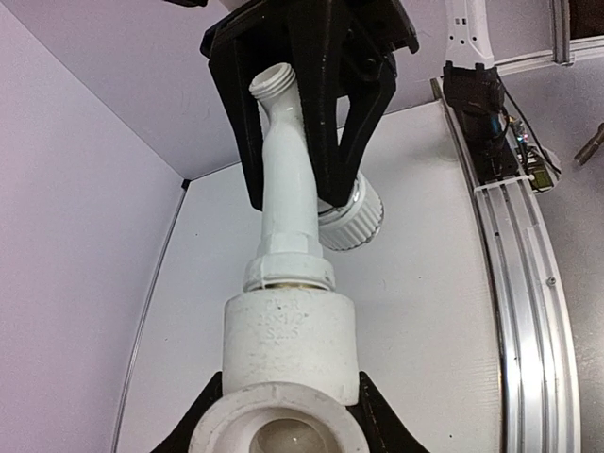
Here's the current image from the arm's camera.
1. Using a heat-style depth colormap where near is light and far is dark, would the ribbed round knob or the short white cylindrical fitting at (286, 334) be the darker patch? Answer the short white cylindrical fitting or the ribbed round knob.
the ribbed round knob
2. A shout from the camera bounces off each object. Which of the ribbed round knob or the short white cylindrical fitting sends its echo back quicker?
the short white cylindrical fitting
